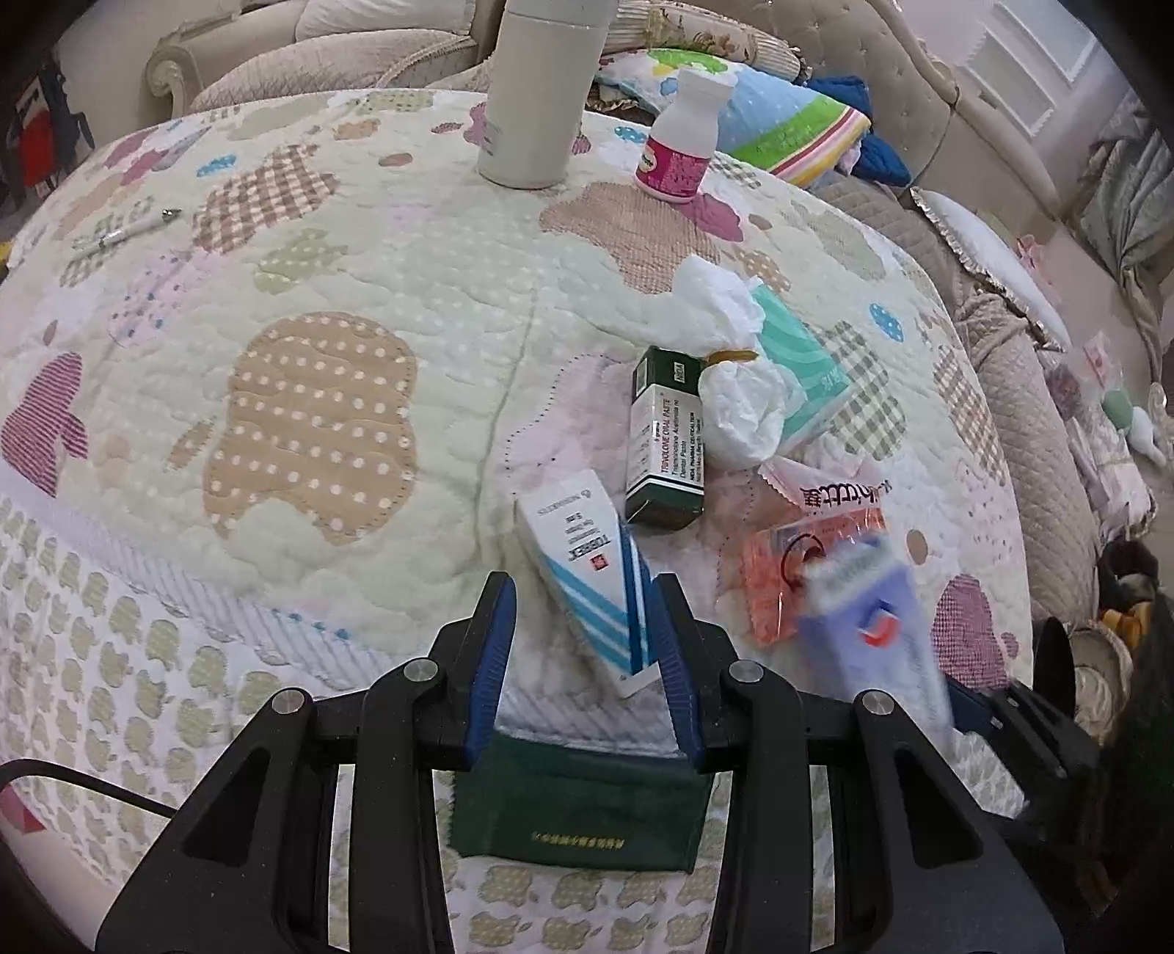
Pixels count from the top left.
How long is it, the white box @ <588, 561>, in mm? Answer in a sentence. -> The estimate for the length of the white box @ <588, 561> is 71 mm.
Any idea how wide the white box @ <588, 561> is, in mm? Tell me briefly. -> The white box @ <588, 561> measures 29 mm across.
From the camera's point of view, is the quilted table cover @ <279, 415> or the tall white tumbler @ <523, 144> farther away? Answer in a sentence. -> Of the tall white tumbler @ <523, 144> and the quilted table cover @ <279, 415>, the more distant from the viewpoint is the tall white tumbler.
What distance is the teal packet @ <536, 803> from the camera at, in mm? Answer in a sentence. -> Seen from the camera, the teal packet @ <536, 803> lies at a depth of 115 mm.
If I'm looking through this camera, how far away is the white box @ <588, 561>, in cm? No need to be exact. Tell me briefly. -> The white box @ <588, 561> is at a depth of 14 cm.
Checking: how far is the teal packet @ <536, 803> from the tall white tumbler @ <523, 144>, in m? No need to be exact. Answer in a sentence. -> In the real scene, the teal packet @ <536, 803> and the tall white tumbler @ <523, 144> are separated by 0.33 m, point to point.
